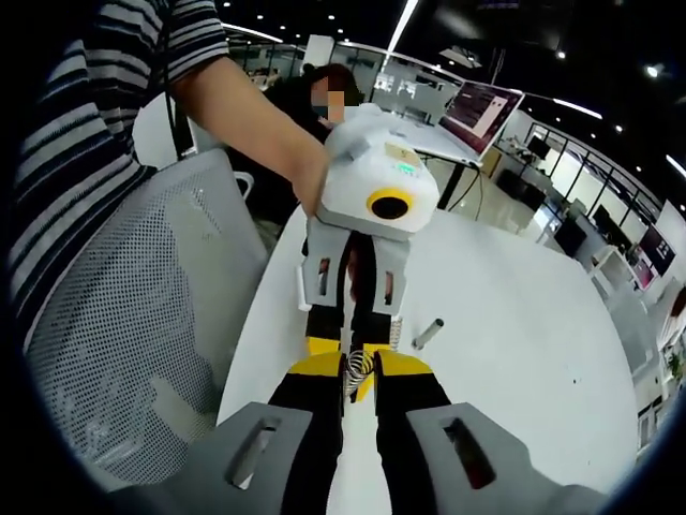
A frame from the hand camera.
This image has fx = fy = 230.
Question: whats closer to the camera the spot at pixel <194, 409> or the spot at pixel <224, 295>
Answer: The spot at pixel <194, 409>, it seems.

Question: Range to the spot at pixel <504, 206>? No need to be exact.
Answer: Close to 127 inches.

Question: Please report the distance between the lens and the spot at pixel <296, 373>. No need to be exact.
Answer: Depth: 3 inches.

